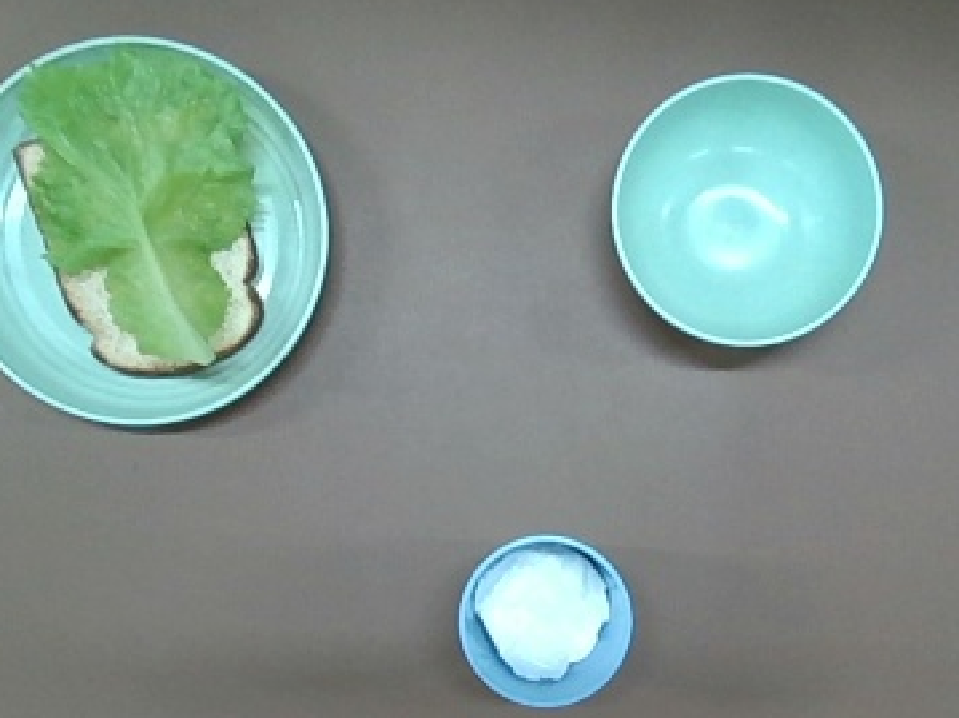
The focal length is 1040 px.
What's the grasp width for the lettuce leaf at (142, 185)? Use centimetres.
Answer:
The true width of the lettuce leaf at (142, 185) is 11 centimetres.
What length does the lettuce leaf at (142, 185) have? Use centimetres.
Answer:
In the real world, the longest dimension of the lettuce leaf at (142, 185) is about 16 centimetres.
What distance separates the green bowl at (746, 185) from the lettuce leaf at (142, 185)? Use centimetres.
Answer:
A string stretched from the green bowl at (746, 185) to the lettuce leaf at (142, 185) would measure 31 centimetres.
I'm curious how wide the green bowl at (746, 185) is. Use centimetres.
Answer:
The breadth of the green bowl at (746, 185) is about 13 centimetres.
